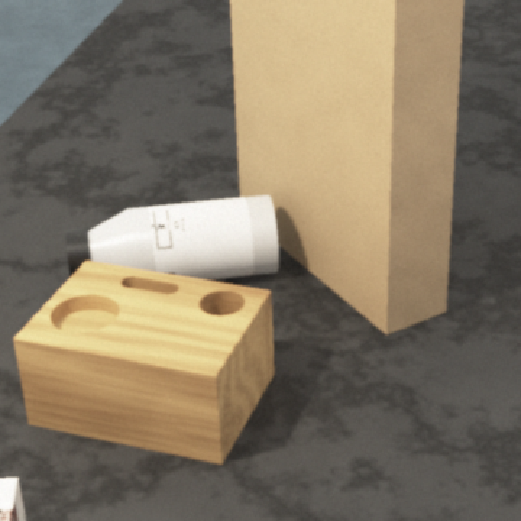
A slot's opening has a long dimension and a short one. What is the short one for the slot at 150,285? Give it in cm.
about 1cm
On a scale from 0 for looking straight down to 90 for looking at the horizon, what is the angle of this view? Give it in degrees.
about 59 deg
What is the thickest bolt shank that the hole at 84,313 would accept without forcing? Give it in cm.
about 3cm
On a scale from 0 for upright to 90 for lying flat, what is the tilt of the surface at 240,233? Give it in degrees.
about 35 deg
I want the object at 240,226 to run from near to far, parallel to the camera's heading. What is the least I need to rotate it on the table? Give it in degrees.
about 83 deg
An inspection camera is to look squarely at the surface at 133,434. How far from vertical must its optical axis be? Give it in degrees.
about 90 deg
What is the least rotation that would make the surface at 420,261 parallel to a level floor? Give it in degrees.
about 90 deg
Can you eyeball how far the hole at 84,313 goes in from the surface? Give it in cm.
about 1cm
